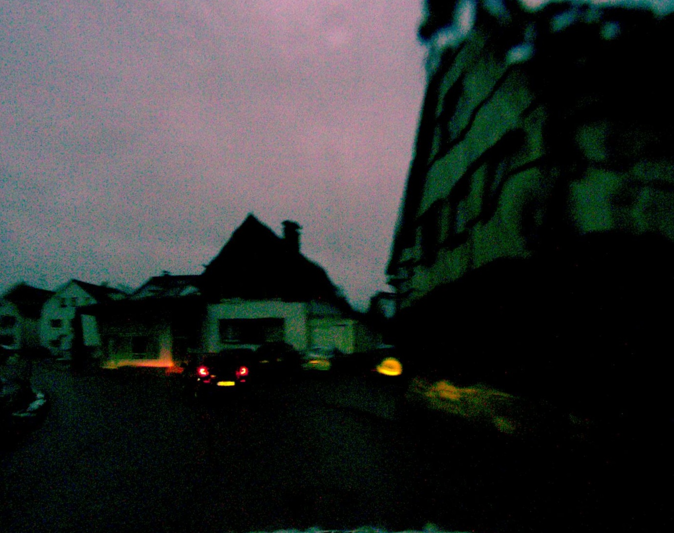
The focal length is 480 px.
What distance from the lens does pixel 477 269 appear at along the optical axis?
896 cm

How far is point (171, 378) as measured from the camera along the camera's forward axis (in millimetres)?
31472

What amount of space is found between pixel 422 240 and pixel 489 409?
19.0ft

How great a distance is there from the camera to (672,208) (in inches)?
267

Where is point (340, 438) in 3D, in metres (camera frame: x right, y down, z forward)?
(0.05, 2.92, 7.92)

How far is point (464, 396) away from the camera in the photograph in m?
9.21

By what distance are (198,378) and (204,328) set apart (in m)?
16.2

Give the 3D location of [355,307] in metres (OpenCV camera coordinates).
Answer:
(1.11, 2.43, 28.64)

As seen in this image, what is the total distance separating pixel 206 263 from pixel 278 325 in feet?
19.6

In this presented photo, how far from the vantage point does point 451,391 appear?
982cm

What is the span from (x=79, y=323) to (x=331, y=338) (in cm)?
2211

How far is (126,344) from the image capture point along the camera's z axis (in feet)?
112

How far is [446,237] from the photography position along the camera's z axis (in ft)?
35.8

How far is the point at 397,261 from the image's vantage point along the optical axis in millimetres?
27333

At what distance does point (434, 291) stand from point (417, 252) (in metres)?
1.92

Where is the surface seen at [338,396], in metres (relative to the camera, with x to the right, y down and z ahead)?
(0.03, 3.97, 14.41)

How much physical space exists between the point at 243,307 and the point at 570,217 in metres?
25.3

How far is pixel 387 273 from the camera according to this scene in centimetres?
2790
